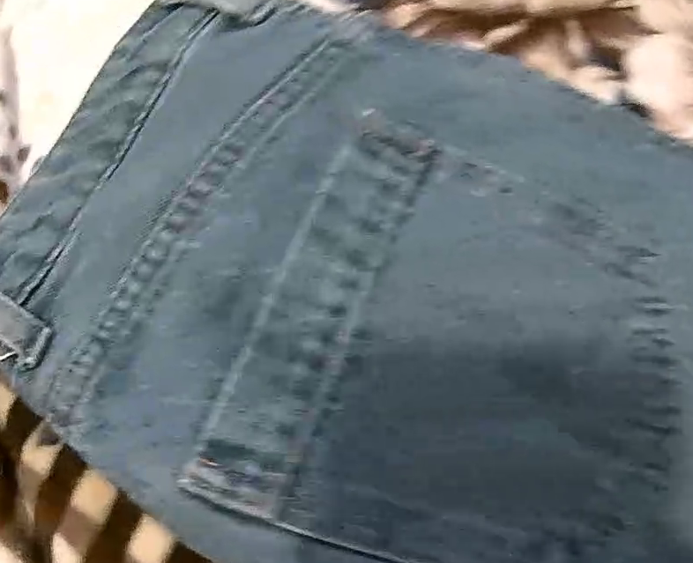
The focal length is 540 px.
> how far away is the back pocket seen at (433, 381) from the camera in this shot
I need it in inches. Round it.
Estimated at 7 inches.
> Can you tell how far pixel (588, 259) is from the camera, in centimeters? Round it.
It's 18 centimeters away.
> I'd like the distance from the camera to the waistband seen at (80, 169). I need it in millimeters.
Roughly 206 millimeters.
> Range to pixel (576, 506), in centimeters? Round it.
16 centimeters from the camera.
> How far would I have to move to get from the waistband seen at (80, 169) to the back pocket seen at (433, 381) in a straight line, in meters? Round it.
Around 0.17 meters, point to point.
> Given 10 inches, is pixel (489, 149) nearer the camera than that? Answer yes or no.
Yes
